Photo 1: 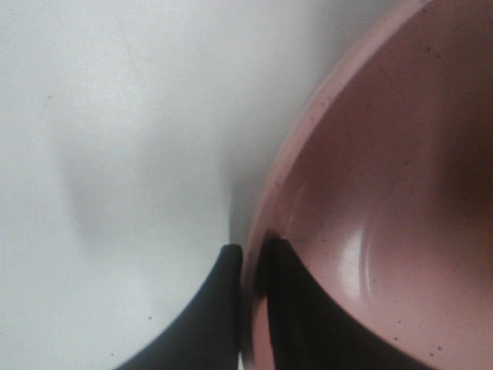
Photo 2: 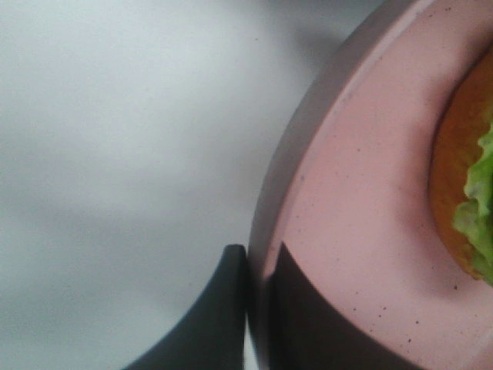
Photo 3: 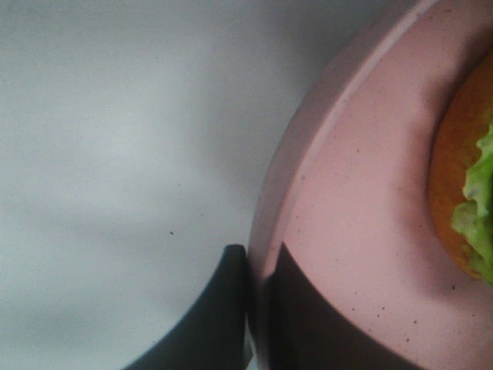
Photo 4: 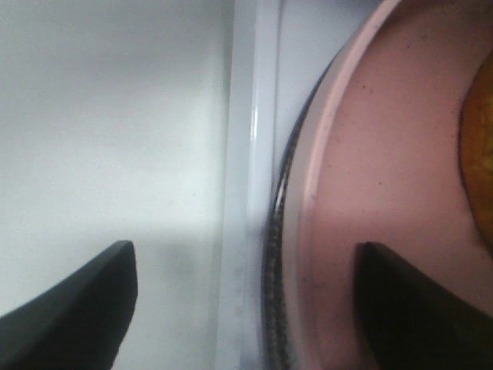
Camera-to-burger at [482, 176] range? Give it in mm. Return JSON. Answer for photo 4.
{"estimate_mm": 126}
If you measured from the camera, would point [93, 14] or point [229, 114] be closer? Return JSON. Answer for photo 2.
{"estimate": "point [93, 14]"}
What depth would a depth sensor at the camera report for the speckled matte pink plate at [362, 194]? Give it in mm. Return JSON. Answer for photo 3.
{"estimate_mm": 139}
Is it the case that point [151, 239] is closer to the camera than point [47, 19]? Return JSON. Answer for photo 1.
{"estimate": false}
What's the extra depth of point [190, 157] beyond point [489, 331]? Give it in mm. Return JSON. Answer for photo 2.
{"estimate_mm": 43}
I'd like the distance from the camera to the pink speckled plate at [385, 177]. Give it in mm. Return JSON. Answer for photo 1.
{"estimate_mm": 116}
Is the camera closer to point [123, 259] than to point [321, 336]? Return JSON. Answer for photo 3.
{"estimate": false}
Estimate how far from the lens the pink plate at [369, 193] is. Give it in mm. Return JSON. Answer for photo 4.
{"estimate_mm": 121}
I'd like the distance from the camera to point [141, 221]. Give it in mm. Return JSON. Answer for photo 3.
{"estimate_mm": 204}
